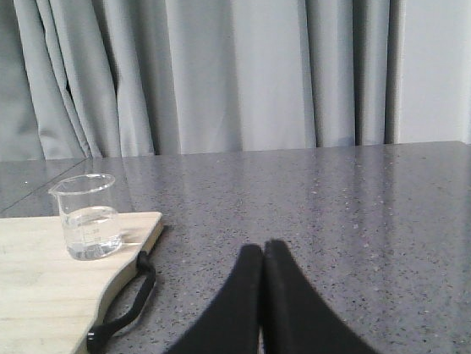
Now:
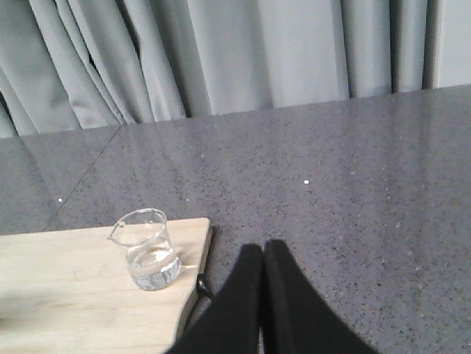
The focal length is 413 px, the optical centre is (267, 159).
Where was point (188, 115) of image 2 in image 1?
[157, 153]
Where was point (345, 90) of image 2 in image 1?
[312, 139]
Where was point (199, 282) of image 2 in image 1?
[141, 258]
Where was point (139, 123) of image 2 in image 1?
[106, 157]
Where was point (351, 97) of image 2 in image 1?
[317, 146]
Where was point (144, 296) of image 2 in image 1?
[76, 264]
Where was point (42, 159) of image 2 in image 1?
out of view
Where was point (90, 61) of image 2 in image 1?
[66, 88]
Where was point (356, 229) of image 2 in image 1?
[313, 228]
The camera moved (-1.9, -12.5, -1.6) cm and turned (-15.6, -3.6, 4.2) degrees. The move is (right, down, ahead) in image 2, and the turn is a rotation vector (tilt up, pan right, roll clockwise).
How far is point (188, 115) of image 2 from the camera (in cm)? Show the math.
Same point in image 1: (157, 153)
Lens distortion: small
With the camera's turn undone = (157, 153) rotated by (15.6, 3.6, -4.2) degrees = (176, 46)
Parallax in y = 46 − 115 = -69 px
Pixels from centre = 46 − 159 = -113 px
Depth = (focal length × move down − pixels from centre × move ahead) ÷ parallax = (413 × (-12.5) − (-113) × (-1.6)) ÷ (-69) = (-5162.5 − 180.8) ÷ (-69) = -5343.3 ÷ (-69) = 77.4 cm
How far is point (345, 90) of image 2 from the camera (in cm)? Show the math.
Same point in image 1: (312, 139)
Lens distortion: small
With the camera's turn undone = (312, 139) rotated by (15.6, 3.6, -4.2) degrees = (336, 17)
Parallax in y = 17 − 90 = -73 px
Pixels from centre = 17 − 159 = -142 px
Depth = (focal length × move down − pixels from centre × move ahead) ÷ parallax = (413 × (-12.5) − (-142) × (-1.6)) ÷ (-73) = (-5162.5 − 227.2) ÷ (-73) = -5389.7 ÷ (-73) = 73.8 cm
